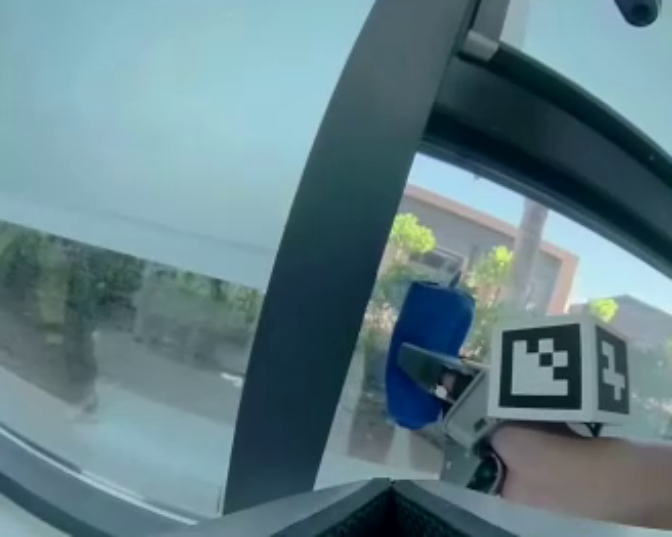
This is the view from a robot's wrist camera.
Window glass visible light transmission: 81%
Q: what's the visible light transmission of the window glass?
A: 81%
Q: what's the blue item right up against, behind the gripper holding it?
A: a glass window pane
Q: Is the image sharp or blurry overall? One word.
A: blurry
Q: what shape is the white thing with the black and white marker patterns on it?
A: a cube
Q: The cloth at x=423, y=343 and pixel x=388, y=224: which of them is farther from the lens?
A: The cloth at x=423, y=343
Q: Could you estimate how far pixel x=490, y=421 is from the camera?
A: Around 6.5 inches
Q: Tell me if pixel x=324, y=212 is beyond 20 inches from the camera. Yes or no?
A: No
